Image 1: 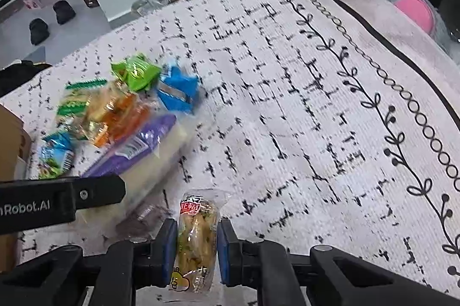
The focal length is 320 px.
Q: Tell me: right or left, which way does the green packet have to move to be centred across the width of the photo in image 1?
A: right
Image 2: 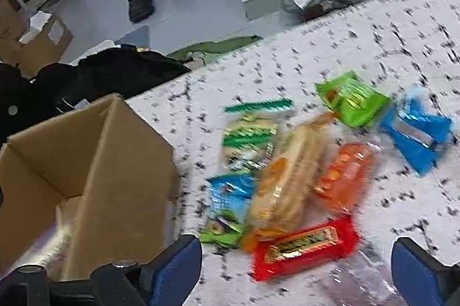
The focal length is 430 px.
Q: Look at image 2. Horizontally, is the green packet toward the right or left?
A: right
